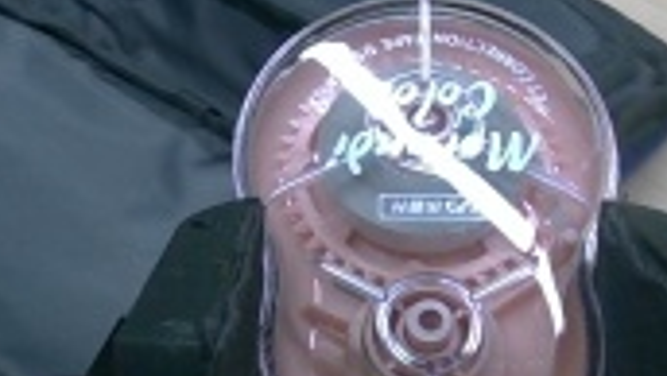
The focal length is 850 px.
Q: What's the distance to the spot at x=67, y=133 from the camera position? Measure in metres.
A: From where the picture was taken, the spot at x=67, y=133 is about 0.240 metres away.
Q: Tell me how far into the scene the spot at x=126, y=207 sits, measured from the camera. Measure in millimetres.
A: The spot at x=126, y=207 has a depth from the camera of 225 millimetres.
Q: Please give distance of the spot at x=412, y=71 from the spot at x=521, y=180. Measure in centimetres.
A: The 3D distance between the spot at x=412, y=71 and the spot at x=521, y=180 comes to 2.0 centimetres.
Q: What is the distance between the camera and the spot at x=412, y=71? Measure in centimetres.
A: The camera is separated from the spot at x=412, y=71 by 10.7 centimetres.
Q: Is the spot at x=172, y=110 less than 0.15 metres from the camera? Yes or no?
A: no
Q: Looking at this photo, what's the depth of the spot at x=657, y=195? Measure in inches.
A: The camera sees the spot at x=657, y=195 at a depth of 9.3 inches.
